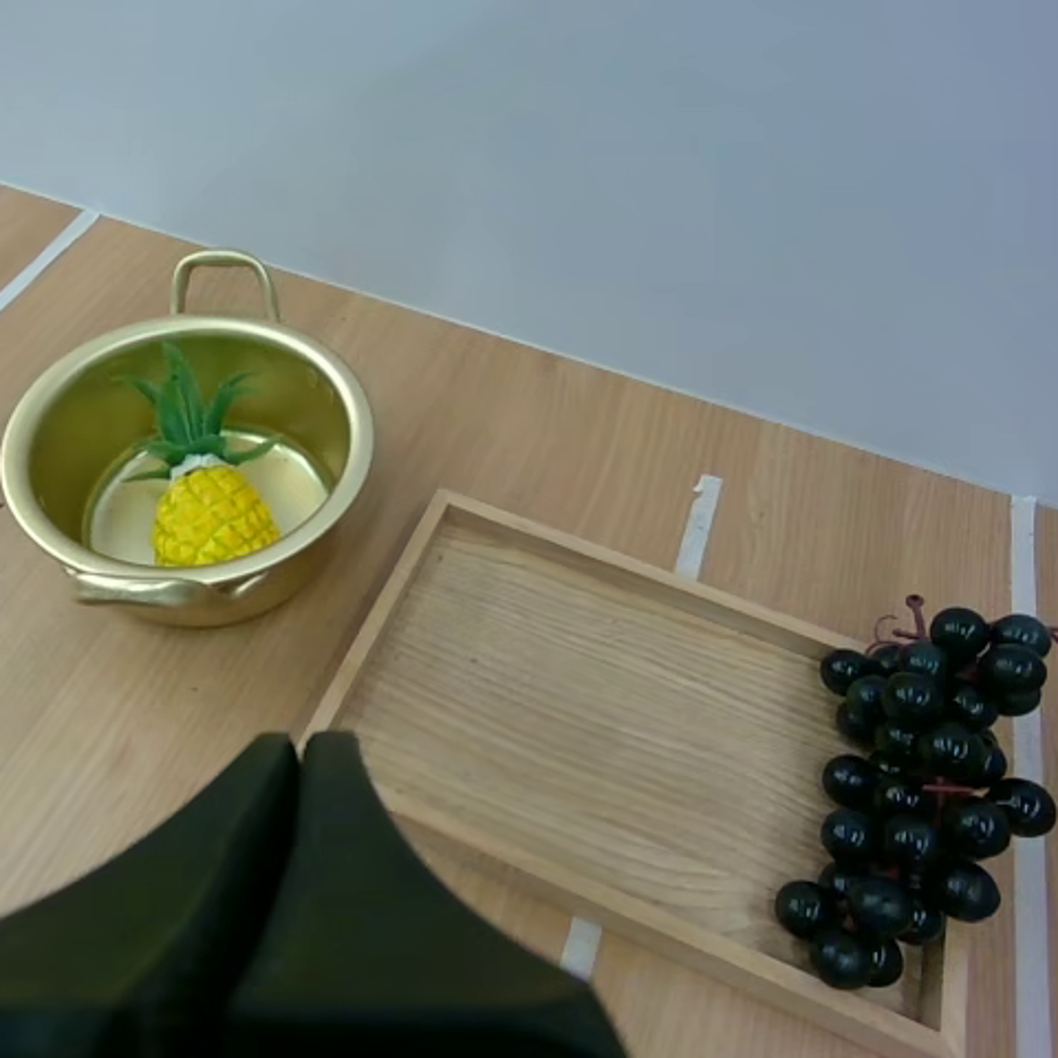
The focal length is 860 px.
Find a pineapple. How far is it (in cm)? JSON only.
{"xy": [210, 516], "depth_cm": 37.9}
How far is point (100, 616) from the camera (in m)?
0.41
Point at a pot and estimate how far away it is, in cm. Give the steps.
Position in the image: (73, 435)
Opposite edges: (97, 340), (297, 587)
Size in pixels = √((297 − 97)² + (587 − 340)²) = 318 px
True size ≈ 15.7 cm
Distance from the camera = focal length × true size ÷ size in pixels = 860 × 15.7 ÷ 318 = 42.5 cm
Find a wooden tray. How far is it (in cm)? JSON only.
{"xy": [574, 715], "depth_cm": 38.0}
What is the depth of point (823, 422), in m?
0.49
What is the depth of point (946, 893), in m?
0.30
